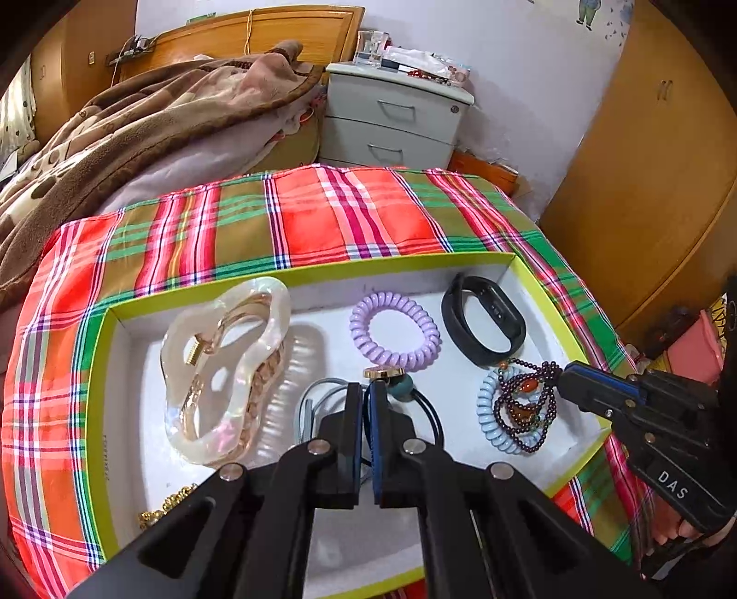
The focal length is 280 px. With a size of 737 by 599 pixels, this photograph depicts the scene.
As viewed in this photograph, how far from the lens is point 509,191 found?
94.3cm

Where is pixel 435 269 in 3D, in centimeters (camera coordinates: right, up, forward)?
(4.6, 3.0, 17.7)

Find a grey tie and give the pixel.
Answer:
(308, 405)

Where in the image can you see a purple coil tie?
(394, 331)

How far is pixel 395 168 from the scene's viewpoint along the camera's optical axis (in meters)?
0.292

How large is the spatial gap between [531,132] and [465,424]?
1.302m

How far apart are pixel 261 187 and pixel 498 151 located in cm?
106.0

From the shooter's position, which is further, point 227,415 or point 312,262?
point 312,262

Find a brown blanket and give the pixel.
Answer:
[138, 129]

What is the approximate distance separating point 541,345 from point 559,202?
4.138ft

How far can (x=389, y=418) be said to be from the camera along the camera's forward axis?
9.2 cm

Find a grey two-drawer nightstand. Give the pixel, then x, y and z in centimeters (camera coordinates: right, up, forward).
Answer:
(391, 120), at (7.4, 53.9, 63.8)

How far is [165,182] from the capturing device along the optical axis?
1.008ft

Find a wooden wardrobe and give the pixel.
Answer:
[645, 184]

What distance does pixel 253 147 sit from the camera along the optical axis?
1.511 ft

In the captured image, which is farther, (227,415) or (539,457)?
(539,457)

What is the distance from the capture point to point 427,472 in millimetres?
66

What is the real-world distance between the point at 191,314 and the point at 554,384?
200mm

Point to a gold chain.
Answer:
(166, 504)

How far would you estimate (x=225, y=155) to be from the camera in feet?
1.289

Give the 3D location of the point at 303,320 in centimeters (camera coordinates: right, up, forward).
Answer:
(-3.5, -0.2, 16.2)

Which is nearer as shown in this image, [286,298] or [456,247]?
[286,298]

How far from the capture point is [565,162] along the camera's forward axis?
0.911 meters
